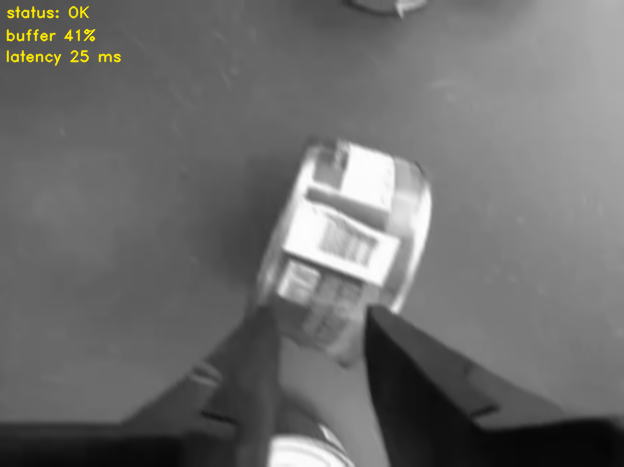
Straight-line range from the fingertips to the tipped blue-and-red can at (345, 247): 2 cm.
